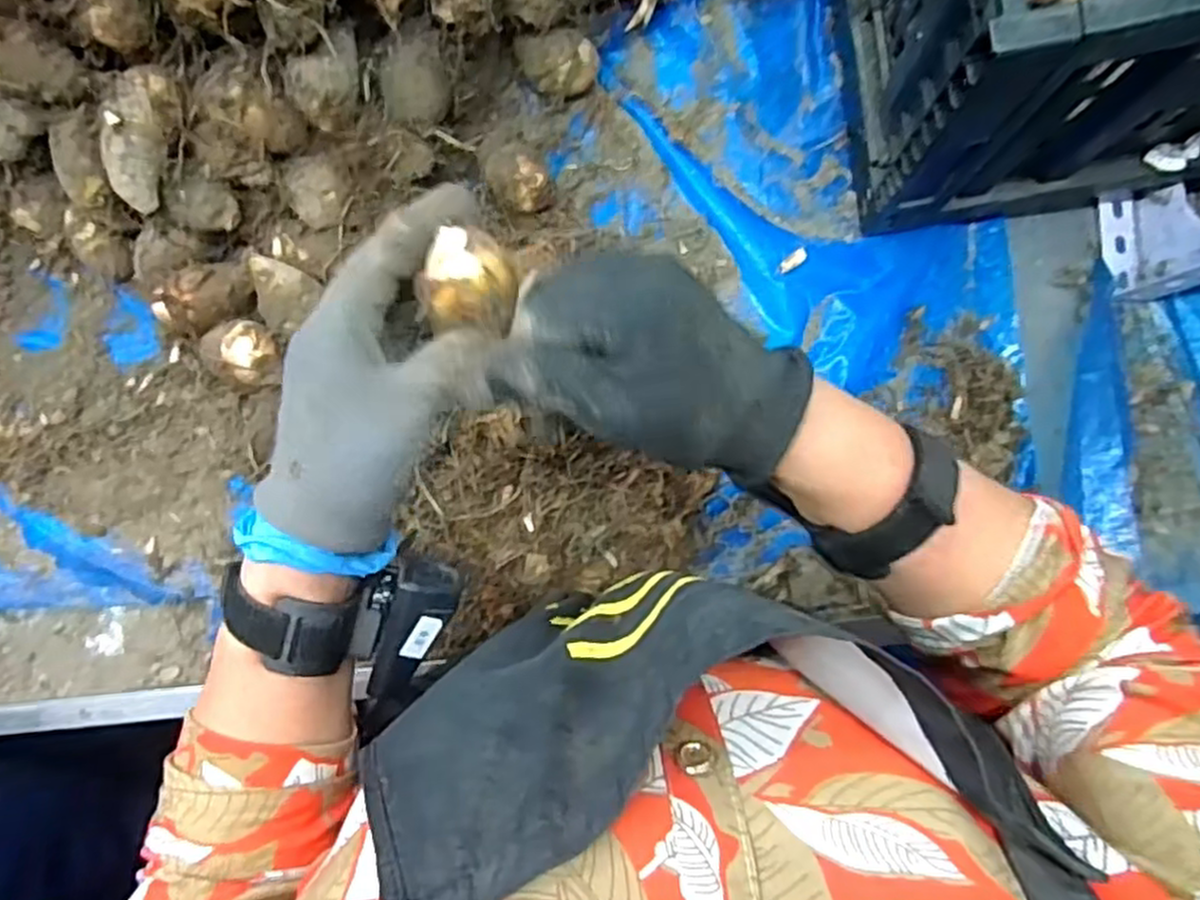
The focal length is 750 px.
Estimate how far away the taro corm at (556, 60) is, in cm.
50.0
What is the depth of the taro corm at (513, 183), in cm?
49.4
